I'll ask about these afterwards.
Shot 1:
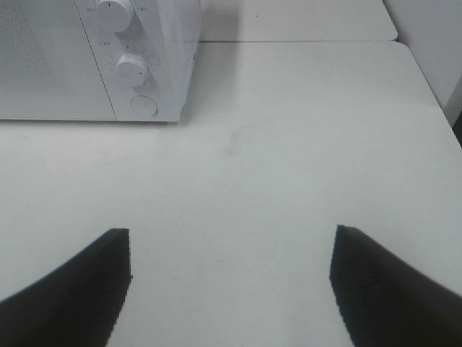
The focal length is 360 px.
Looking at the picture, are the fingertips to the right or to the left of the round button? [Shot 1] Right.
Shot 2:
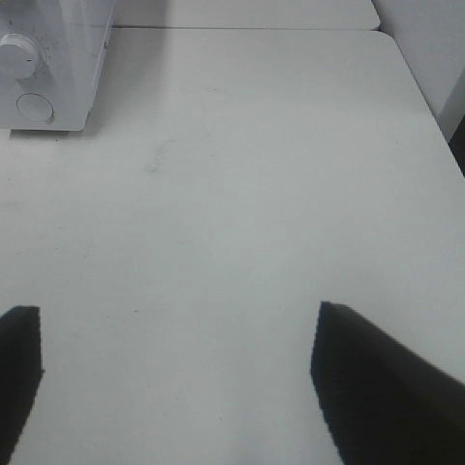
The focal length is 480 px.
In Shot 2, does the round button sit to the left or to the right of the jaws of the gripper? Left.
